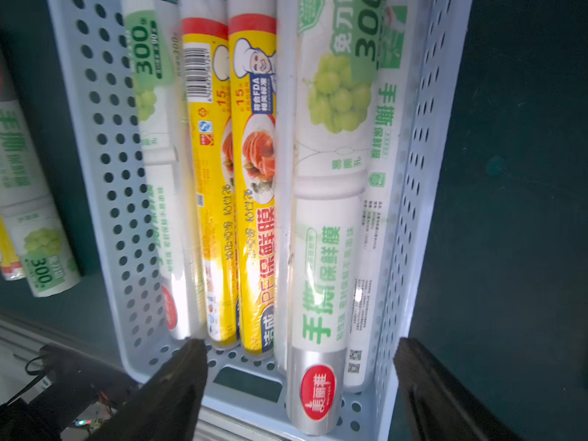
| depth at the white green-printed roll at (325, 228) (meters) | 0.148 |
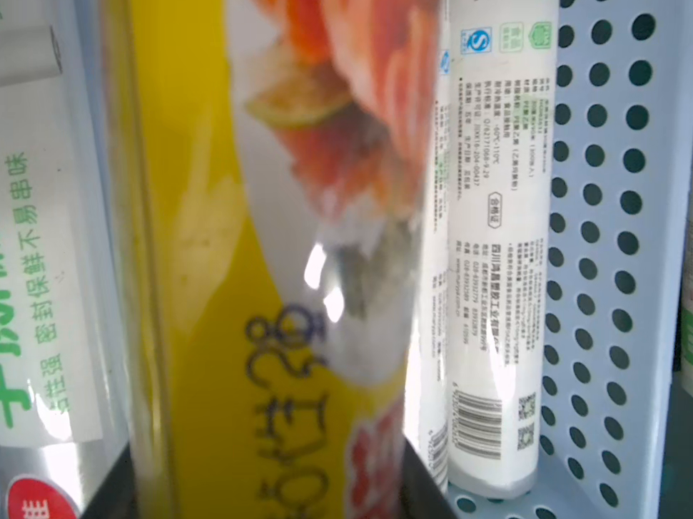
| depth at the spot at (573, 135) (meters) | 0.198 |
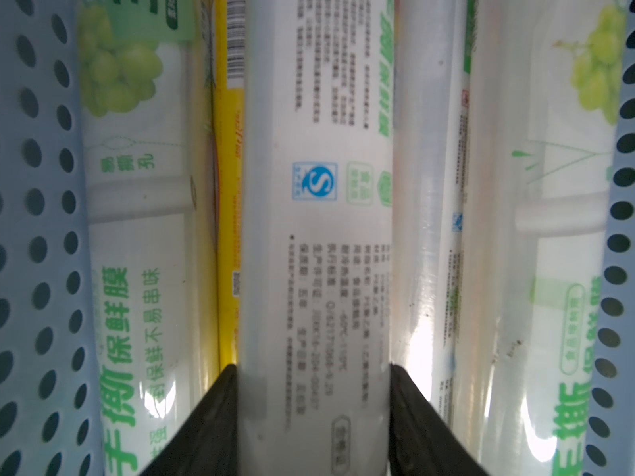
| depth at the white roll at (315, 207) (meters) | 0.068 |
